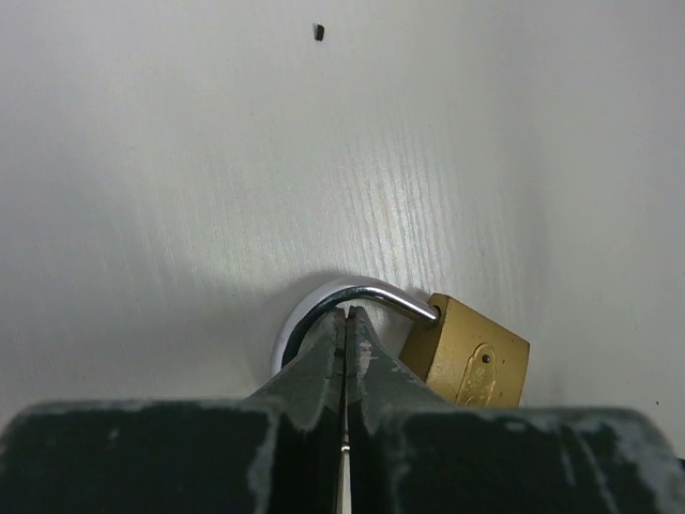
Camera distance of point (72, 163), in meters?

0.115 m.

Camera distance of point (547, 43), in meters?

0.187 m.

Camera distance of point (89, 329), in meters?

0.120 m.

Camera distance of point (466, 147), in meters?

0.172 m.

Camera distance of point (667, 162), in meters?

0.237 m.

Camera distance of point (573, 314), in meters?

0.211 m.

